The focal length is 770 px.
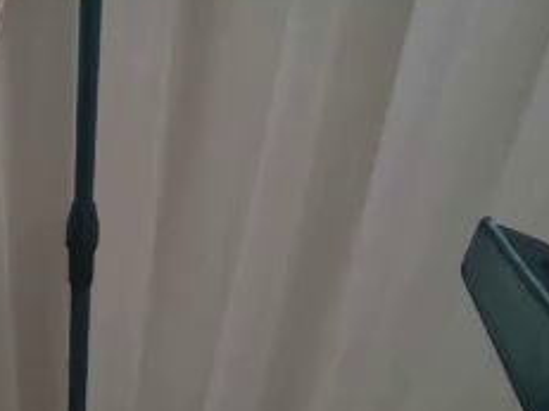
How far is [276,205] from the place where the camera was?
1.045m

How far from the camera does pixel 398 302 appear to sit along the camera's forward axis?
3.840 ft

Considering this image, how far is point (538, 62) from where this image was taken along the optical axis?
0.966 m

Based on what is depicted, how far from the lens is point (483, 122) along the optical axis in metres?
1.004

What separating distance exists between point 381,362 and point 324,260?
0.235m

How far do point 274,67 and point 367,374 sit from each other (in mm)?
561

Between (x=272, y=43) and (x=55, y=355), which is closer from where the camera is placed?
(x=272, y=43)

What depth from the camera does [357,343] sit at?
1.202 m

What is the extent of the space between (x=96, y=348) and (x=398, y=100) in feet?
1.821

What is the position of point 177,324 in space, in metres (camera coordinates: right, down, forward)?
(-0.150, 0.185, 1.189)

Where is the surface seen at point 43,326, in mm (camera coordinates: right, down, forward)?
(-352, 186, 1146)

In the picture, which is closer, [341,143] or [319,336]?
[341,143]

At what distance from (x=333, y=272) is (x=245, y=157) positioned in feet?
0.772

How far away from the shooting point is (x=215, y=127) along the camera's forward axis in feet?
3.232

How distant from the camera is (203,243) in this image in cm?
109.5

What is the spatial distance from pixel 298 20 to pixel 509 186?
1.215 feet

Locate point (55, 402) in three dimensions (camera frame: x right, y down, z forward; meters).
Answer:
(-0.358, 0.327, 1.223)

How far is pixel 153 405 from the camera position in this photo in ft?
4.272

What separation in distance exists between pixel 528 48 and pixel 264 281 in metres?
0.442

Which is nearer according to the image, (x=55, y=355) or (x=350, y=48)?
(x=350, y=48)

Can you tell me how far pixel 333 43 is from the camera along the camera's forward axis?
922 mm
